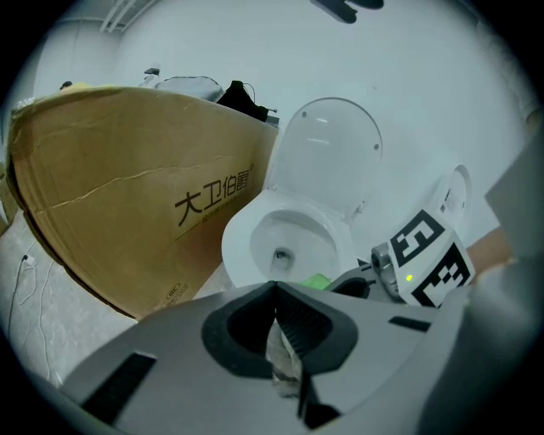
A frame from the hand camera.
* **can see the raised lid:** Yes.
